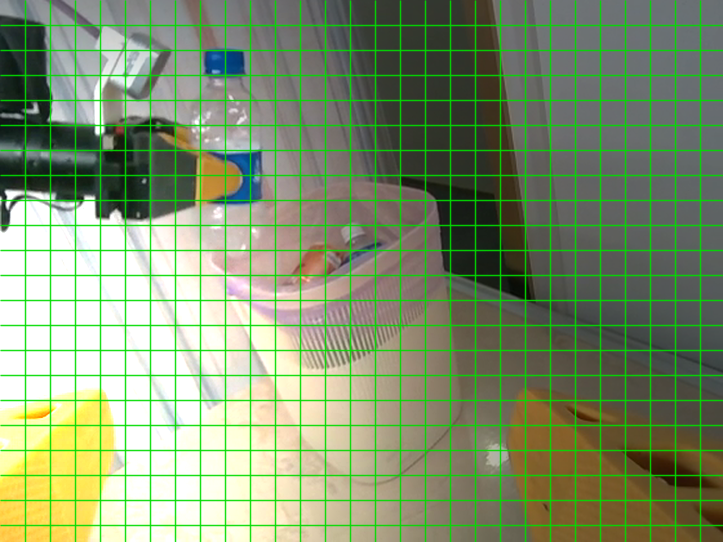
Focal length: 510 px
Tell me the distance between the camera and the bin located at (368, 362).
543 millimeters.

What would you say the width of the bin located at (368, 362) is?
236 millimeters.

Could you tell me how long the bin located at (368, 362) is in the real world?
390 millimeters.

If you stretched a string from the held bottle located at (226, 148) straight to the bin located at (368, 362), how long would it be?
289 millimeters.

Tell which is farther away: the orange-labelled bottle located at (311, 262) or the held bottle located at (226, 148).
The orange-labelled bottle.

